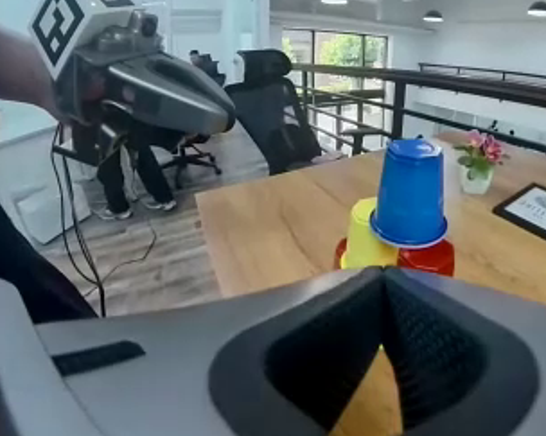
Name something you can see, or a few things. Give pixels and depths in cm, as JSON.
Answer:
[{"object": "yellow cup", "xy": [365, 234], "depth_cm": 26.0}, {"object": "blue cup", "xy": [412, 191], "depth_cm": 19.5}]

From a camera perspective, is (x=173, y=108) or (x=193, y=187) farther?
(x=193, y=187)

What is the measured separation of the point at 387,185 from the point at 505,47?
648.3cm

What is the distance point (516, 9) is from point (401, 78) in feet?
17.174

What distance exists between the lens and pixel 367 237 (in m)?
0.260

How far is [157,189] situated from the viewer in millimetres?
2230

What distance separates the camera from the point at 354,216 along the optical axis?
270 mm

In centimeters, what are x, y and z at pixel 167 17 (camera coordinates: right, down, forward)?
(-124.7, -190.6, 243.0)

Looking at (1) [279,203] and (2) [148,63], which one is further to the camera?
(1) [279,203]

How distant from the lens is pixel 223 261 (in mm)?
478

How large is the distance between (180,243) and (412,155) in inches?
74.47

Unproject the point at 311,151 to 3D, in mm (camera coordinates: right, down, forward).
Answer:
(204, -366, 1507)

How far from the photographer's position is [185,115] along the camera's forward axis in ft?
0.640

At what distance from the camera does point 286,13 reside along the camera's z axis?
14.743 ft

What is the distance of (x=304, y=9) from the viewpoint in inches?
178.97

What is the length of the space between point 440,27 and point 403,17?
3.474ft

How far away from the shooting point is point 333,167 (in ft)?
2.388

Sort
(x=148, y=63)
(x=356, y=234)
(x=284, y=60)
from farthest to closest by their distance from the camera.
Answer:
(x=284, y=60) → (x=356, y=234) → (x=148, y=63)
